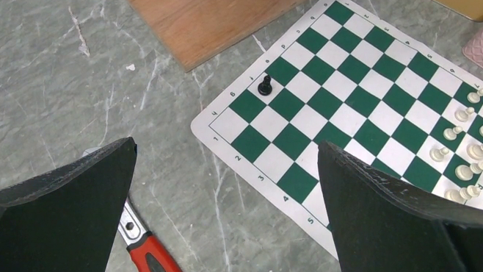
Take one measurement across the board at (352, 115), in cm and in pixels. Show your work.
Physical size ≈ 29.1 cm
Edges: (271, 46), (443, 193)
Size in the image = √((443 - 271)² + (193 - 46)²) = 226 px
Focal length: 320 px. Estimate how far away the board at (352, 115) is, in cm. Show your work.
Distance from the camera = focal length × physical size / size in the image = 320 × 29.1 / 226 = 41.2 cm
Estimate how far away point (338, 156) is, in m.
0.12
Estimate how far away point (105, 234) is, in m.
0.12
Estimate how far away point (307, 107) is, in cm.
42.4
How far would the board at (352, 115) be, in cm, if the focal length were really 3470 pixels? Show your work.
Distance from the camera = focal length × physical size / size in the image = 3470 × 29.1 / 226 = 446.8 cm
